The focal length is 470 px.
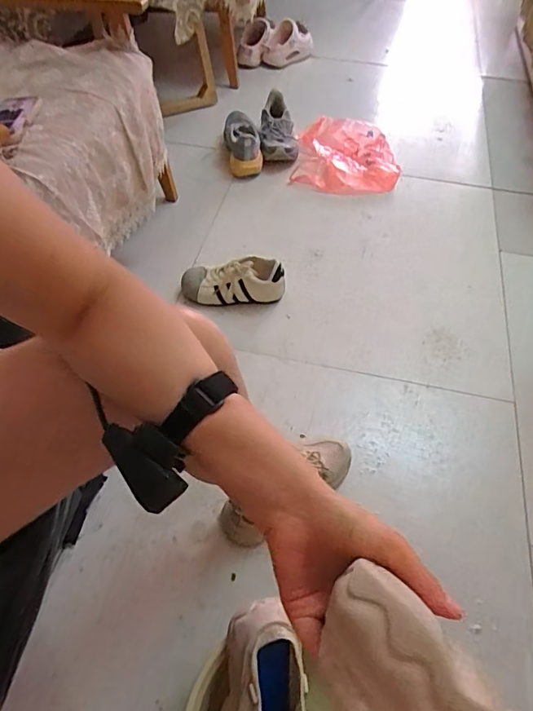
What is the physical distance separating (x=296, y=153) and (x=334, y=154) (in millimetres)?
123

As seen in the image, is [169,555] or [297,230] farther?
[297,230]

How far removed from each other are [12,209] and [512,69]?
1980mm

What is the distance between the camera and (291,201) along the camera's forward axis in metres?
1.38

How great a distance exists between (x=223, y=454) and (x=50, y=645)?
60.7 centimetres

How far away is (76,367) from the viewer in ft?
1.23

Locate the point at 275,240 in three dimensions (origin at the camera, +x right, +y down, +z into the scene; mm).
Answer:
(27, -325, 1337)

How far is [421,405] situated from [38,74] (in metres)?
1.06

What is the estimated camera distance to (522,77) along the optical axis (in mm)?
1590

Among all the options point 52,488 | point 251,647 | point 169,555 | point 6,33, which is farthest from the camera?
point 6,33

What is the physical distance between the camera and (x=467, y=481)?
0.85 m

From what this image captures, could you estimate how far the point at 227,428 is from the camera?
13.49 inches

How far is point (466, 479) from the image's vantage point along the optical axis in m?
0.88

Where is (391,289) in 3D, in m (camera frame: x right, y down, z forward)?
(0.310, -0.163, 1.168)

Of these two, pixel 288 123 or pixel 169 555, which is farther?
pixel 288 123

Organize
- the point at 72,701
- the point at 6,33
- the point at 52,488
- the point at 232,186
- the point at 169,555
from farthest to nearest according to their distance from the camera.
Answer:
the point at 232,186, the point at 6,33, the point at 169,555, the point at 72,701, the point at 52,488

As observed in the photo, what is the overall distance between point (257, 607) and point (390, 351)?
62.7 centimetres

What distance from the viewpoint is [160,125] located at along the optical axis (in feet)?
3.78

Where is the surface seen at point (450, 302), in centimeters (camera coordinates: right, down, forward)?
(44.7, -13.0, 114.4)

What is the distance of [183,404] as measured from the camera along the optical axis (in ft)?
1.14

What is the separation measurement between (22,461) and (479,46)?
2.35 metres

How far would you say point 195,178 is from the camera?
4.811ft

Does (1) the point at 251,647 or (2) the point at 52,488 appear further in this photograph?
(1) the point at 251,647
